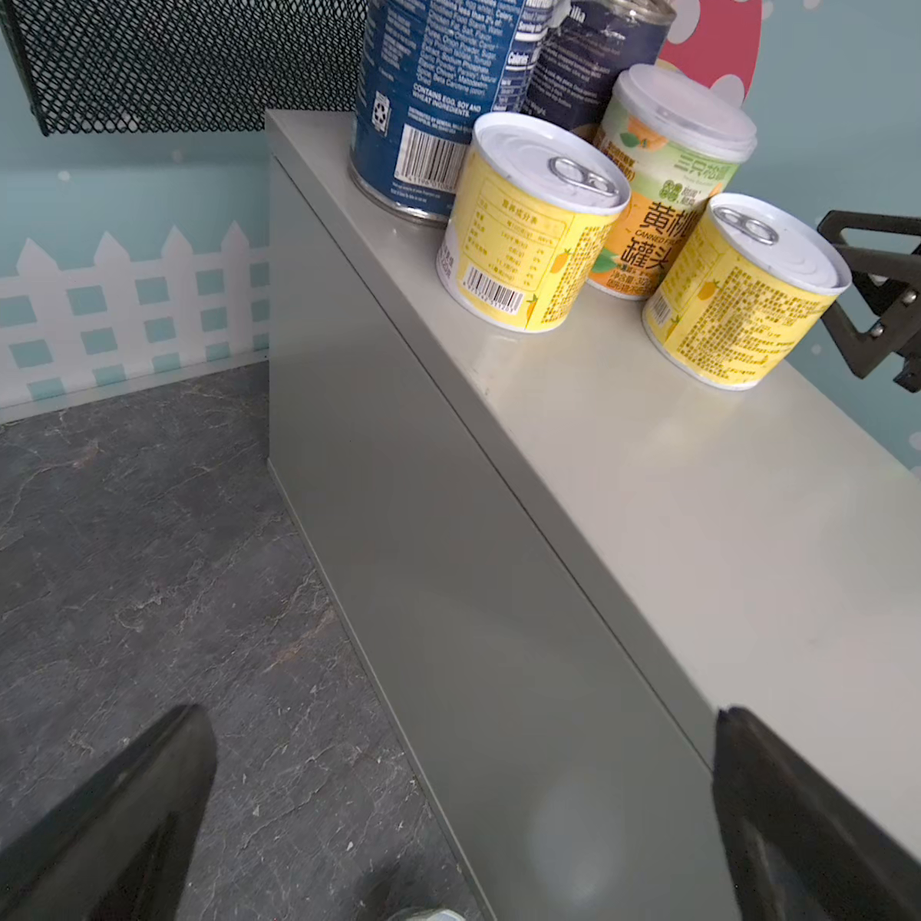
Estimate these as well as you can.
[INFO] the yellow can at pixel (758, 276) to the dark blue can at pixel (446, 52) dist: 0.166 m
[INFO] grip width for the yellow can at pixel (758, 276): 0.068 m
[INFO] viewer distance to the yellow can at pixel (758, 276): 0.229 m
